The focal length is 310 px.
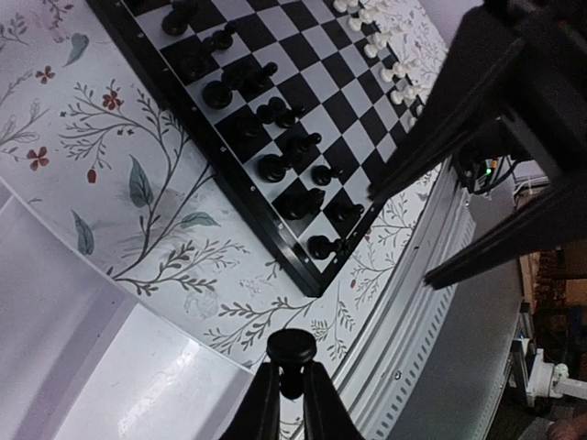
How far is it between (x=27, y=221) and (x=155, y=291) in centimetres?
8.7

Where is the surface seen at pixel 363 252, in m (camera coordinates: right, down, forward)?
(0.066, 0.034, 0.278)

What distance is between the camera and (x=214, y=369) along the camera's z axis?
0.184 meters

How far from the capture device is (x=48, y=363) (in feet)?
0.408

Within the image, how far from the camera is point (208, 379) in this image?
0.595ft

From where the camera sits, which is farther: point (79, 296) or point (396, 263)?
point (396, 263)

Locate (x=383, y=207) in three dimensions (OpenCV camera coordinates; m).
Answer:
(0.085, -0.007, 0.278)

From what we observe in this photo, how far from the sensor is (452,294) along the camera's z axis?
0.374 m

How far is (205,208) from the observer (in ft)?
0.644

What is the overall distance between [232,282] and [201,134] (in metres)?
0.097

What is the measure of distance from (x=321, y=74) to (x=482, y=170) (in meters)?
0.401

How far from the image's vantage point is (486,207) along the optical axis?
490 mm

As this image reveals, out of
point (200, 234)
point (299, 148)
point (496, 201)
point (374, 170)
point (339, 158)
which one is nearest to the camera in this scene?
point (200, 234)

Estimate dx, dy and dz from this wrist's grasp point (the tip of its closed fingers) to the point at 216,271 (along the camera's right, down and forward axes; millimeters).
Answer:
(-48, -16, 102)

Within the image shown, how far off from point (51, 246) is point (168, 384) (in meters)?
0.108

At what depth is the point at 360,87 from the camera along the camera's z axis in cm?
27.9

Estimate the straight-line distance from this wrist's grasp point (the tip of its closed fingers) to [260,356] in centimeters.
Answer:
12.3

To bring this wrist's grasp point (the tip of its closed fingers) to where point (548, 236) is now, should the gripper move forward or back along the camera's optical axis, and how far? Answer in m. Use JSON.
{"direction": "back", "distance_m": 0.020}

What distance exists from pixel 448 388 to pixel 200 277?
0.390 metres

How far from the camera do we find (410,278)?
0.319 meters

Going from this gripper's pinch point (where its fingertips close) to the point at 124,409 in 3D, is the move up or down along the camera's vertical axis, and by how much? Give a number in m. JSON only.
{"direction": "down", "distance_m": 0.064}

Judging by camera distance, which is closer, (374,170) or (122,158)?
(122,158)

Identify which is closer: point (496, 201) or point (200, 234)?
point (200, 234)

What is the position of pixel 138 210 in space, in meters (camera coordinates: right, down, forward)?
(-0.091, -0.003, 0.171)

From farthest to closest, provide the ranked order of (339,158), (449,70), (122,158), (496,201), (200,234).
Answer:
(496,201)
(339,158)
(200,234)
(122,158)
(449,70)

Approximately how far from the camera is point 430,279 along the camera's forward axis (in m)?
0.108

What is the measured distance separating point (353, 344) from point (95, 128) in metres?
0.261
